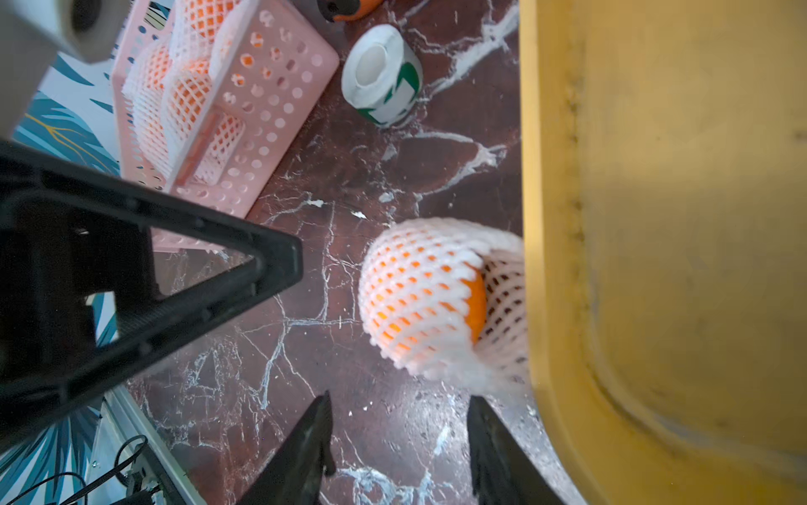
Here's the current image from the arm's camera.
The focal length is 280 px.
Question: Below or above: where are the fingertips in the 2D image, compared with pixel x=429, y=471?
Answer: Above

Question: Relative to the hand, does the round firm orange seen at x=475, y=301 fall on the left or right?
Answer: Right

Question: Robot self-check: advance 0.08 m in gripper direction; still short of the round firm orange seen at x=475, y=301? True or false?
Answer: False

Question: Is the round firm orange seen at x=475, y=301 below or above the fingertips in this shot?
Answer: Above

